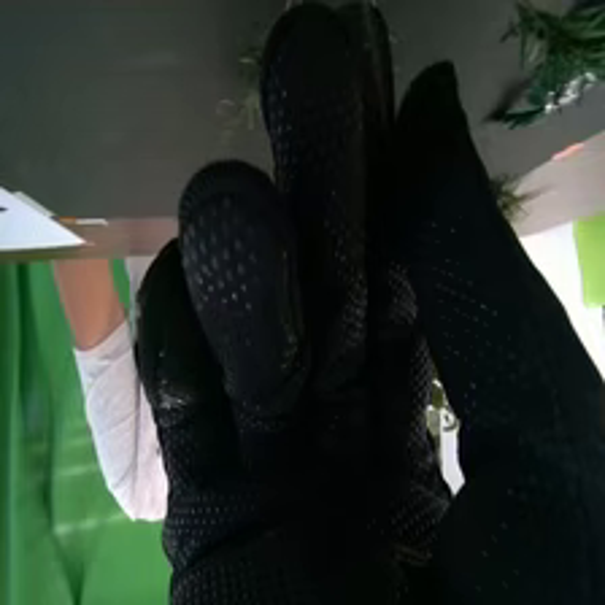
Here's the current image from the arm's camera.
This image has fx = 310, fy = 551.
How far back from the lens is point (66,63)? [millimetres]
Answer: Somewhere near 126 millimetres.
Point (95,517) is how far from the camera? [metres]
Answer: Somewhere near 1.206 metres.
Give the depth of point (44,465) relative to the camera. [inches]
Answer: It's about 45.6 inches away.
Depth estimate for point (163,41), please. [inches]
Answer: 4.8 inches, roughly.
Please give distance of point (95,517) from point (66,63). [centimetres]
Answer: Somewhere around 141.5 centimetres.
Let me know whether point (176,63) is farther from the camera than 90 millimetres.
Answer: Yes
